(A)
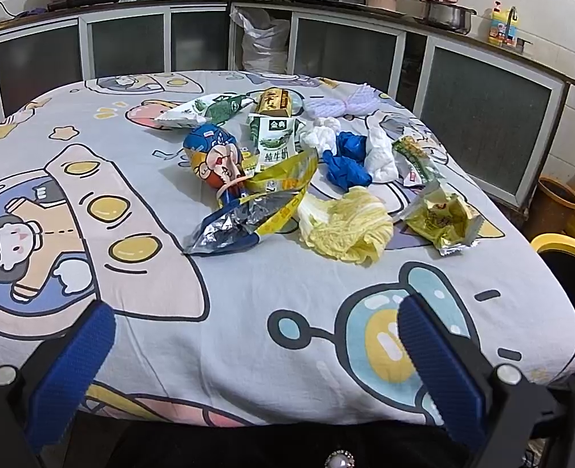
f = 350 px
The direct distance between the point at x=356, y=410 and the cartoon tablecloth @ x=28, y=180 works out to 16.7 inches.
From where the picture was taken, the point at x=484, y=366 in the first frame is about 2.9 inches away.
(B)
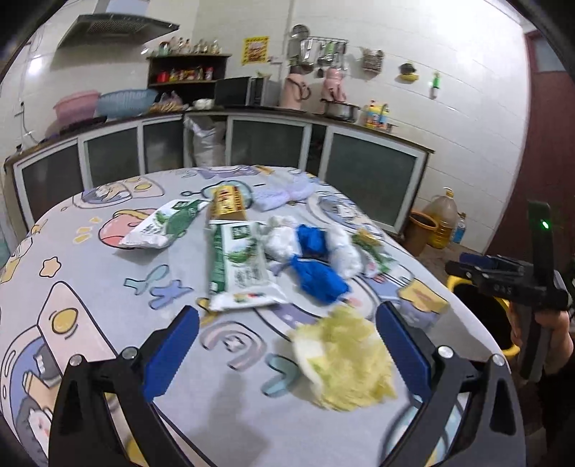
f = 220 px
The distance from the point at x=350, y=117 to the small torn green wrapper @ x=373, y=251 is 48.5 inches.
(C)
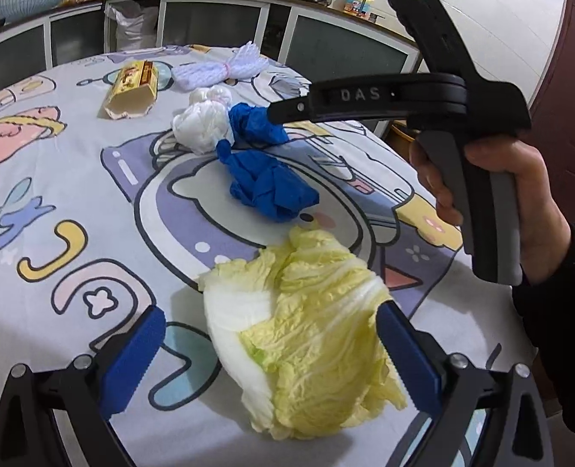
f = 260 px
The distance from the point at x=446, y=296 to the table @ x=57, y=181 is 12.6 inches.
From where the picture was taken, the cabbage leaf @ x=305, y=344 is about 4.3 inches away.
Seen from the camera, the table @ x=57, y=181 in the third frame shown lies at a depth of 5.8 inches.
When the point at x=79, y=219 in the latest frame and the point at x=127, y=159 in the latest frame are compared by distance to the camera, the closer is the point at x=79, y=219 in the latest frame.
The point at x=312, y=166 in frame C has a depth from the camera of 9.7 inches.
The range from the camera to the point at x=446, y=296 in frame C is 6.8 inches.
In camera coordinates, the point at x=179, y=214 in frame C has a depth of 6.4 inches.
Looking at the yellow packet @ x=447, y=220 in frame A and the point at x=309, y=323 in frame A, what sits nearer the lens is the point at x=309, y=323 in frame A.
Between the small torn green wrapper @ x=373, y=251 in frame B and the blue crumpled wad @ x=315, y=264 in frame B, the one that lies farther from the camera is the small torn green wrapper.
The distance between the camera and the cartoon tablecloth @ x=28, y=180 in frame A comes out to 13.4 inches.
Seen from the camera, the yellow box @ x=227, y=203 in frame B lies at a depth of 15.0 inches.
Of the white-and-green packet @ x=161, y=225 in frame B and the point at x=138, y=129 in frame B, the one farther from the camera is the point at x=138, y=129 in frame B.
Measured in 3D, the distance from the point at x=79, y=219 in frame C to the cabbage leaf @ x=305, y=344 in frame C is 6.2 inches.
